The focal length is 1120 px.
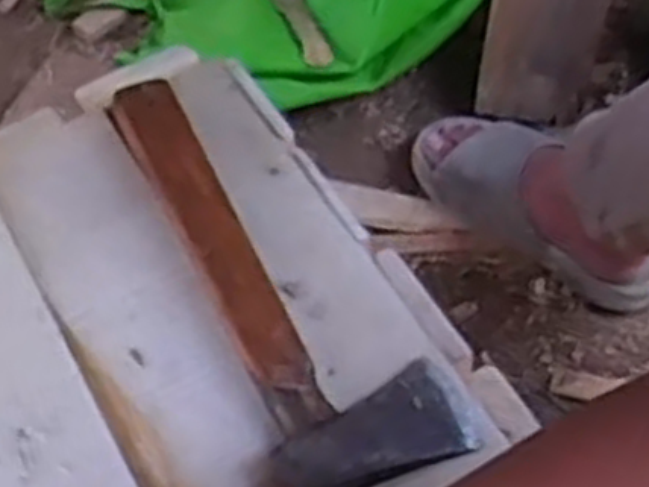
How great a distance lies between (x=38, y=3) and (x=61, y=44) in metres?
0.098

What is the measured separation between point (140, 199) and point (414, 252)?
0.478 metres

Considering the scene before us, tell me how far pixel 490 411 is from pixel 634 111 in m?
0.377

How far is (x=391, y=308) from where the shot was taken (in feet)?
2.121

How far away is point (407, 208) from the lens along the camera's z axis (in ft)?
3.813

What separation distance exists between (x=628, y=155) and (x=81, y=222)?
1.415 ft

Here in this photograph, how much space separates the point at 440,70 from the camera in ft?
4.153

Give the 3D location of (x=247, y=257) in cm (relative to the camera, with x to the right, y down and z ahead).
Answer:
(-4.5, 0.8, 65.9)

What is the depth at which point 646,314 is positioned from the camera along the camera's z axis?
1.056 meters

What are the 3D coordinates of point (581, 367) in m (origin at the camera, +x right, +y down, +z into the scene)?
(0.239, 0.116, 1.038)

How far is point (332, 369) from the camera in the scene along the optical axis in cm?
62.7

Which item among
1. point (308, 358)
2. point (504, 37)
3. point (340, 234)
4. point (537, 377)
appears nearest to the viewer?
point (308, 358)

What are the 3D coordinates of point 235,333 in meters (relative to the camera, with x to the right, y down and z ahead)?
(-0.049, 0.050, 0.624)

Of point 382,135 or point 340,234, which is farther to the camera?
point 382,135

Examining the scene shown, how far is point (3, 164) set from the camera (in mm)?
745

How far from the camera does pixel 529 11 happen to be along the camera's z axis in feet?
3.840

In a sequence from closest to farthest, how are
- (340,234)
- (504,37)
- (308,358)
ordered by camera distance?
(308,358) → (340,234) → (504,37)

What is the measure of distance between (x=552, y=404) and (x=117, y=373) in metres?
0.512

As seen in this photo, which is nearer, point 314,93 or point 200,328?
point 200,328

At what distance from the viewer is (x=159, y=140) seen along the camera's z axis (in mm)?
706

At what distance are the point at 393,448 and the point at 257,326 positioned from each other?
10.5 cm

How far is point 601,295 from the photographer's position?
1.067 meters

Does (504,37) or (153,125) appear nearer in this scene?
(153,125)
